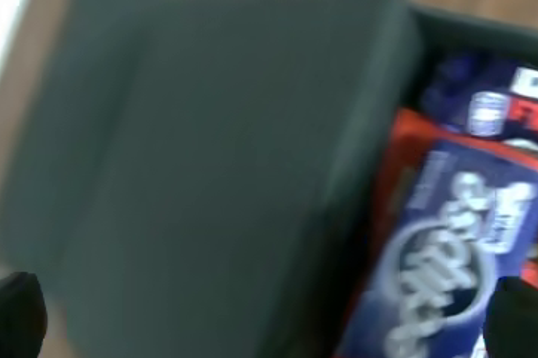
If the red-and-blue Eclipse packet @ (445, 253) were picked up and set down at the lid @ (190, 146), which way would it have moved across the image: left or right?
left
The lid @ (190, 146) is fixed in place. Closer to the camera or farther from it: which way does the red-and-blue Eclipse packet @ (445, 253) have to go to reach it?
farther
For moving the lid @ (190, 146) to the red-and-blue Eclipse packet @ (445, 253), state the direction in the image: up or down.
down
